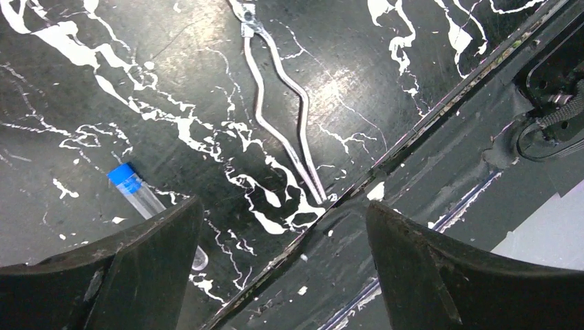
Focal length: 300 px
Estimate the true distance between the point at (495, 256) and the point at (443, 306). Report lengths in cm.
2.1

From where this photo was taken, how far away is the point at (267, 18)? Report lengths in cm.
17.3

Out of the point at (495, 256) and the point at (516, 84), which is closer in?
point at (495, 256)

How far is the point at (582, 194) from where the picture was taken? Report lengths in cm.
24.8

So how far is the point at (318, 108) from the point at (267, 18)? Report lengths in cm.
6.1

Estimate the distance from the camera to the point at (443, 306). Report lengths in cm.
7.5

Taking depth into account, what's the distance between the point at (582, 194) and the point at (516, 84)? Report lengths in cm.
12.2

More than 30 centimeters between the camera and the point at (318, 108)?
no

